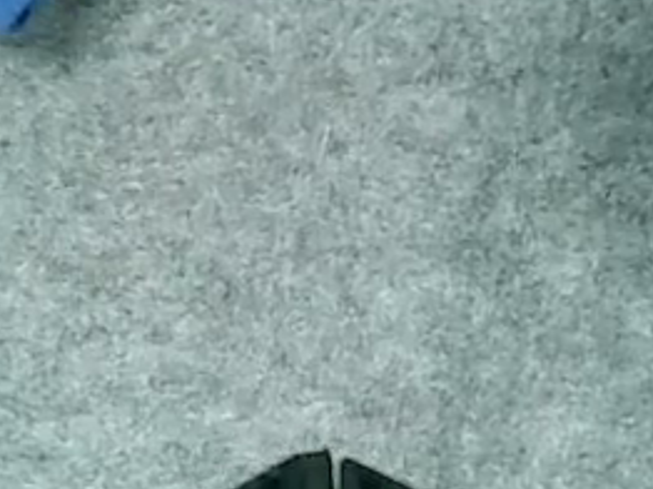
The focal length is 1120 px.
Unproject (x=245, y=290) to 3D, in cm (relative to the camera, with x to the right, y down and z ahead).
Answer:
(-1.5, 0.9, 21.3)

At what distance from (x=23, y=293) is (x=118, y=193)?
0.03 meters

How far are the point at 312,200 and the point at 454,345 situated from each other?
0.04 m

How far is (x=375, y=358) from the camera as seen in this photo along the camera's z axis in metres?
0.21

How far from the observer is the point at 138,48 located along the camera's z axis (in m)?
0.21

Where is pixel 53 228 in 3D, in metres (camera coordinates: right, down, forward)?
(-0.052, -0.003, 0.220)

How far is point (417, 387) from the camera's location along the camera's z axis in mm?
209

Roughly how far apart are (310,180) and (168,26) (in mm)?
38

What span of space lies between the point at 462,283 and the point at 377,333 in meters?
0.02

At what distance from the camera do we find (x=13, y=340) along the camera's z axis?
22.6 cm

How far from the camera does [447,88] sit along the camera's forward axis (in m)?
0.20

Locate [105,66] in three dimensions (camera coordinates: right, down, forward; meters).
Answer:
(-0.040, -0.033, 0.211)

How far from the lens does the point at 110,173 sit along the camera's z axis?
0.21 metres

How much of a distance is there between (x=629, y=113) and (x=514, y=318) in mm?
42

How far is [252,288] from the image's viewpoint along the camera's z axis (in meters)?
0.21

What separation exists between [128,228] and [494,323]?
7.1 centimetres

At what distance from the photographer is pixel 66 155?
0.710 ft

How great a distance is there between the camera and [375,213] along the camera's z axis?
0.20m
